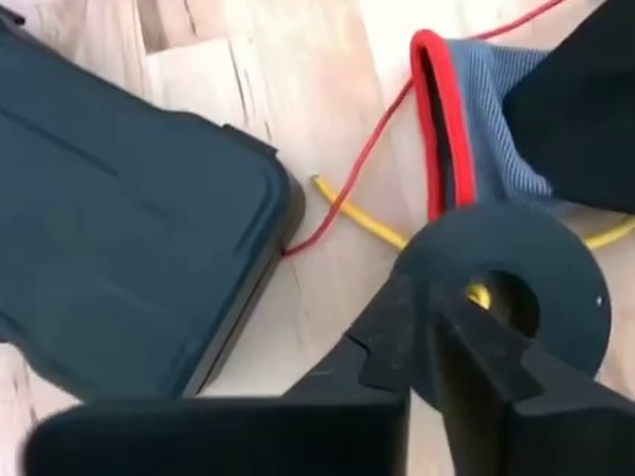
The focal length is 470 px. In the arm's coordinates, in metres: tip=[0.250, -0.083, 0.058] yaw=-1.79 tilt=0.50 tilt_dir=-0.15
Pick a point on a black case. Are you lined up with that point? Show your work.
Black case: pixel (105, 209)
Spot straight below the gripper: (412, 291)
Error right in the image ≈ -0.096 m
Error up in the image ≈ 0.025 m
Image right, in the arm's axes = (cos(yaw), sin(yaw)) = (cos(-1.79), sin(-1.79)) = (-0.217, -0.976)
Image up, in the arm's axes = (-sin(yaw), cos(yaw)) = (0.976, -0.217)
Move = error right × image right + error up × image up = -0.096 × (-0.217, -0.976) + 0.025 × (0.976, -0.217) = (0.045, 0.088) m
New position = tip + move = (0.250, -0.083) + (0.045, 0.088) = (0.295, 0.005) m
Length of the move = √(0.045² + 0.088²) = 0.099 m
Lined up (within 0.02 m)? 0.099 ≥ 0.02, so no
